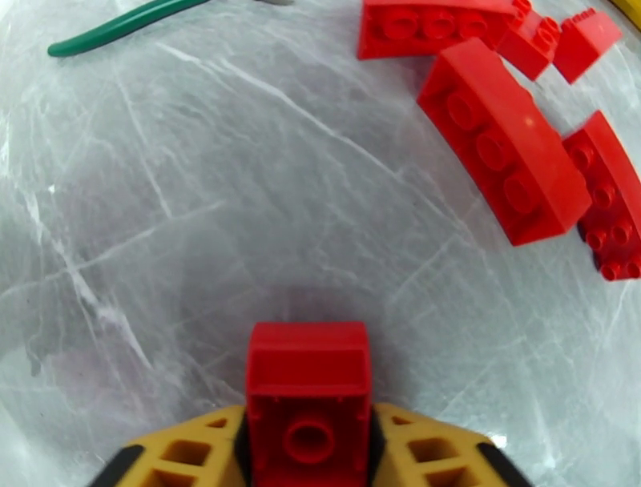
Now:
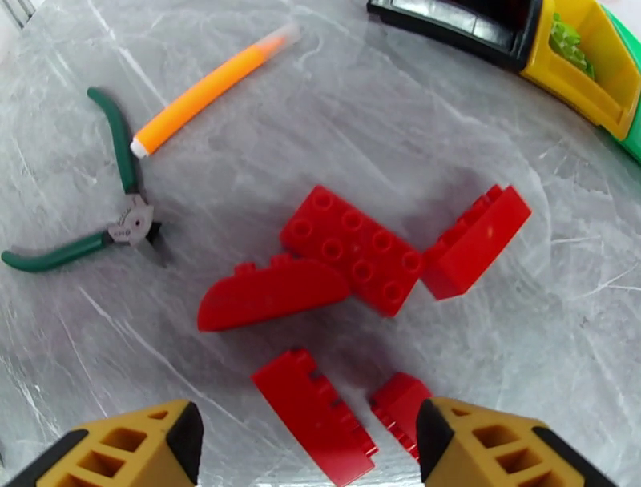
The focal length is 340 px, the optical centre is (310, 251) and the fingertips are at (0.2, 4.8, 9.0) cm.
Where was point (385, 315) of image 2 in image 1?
[534, 79]
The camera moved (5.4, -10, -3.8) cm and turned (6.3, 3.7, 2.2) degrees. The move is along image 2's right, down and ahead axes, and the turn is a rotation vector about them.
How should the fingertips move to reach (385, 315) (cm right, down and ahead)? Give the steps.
Match in image 1: (534, 79)
Lens distortion: too large to triangulate
Depth ≈ 16.1 cm
Right of the camera ≈ 3.7 cm
Down from the camera ≈ 3.2 cm
Offset = (right, down, depth) − fingertips = (3.7, 3.2, 16.1) − (0.2, 4.8, 9.0) = (3.5, -1.6, 7.1) cm
Between the fingers? no
